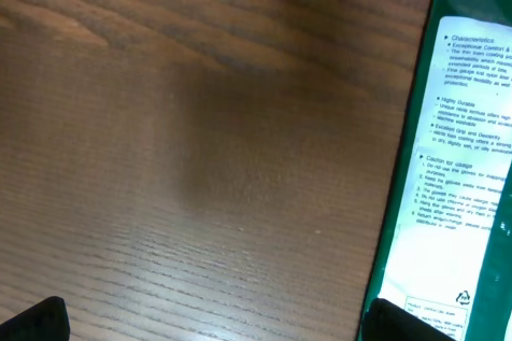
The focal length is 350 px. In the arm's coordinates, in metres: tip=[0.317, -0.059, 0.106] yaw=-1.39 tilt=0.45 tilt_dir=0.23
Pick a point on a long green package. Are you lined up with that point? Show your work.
Long green package: at (464, 268)
Where the gripper would land: (214, 249)
Gap right in the picture ≈ 0.137 m
Gap up in the picture ≈ -0.006 m
Picture right, in the arm's axes = (cos(yaw), sin(yaw)) = (cos(-1.39), sin(-1.39)) = (0.180, -0.984)
Picture up, in the arm's axes = (-sin(yaw), cos(yaw)) = (0.984, 0.180)
Move = gap right × picture right + gap up × picture up = 0.137 × (0.180, -0.984) + (-0.006) × (0.984, 0.180) = (0.019, -0.136) m
Target = tip + move = (0.317, -0.059) + (0.019, -0.136) = (0.336, -0.195) m
Length of the move = √(0.019² + (-0.136)²) = 0.137 m
Lined up (within 0.02 m)? 0.137 ≥ 0.02, so no
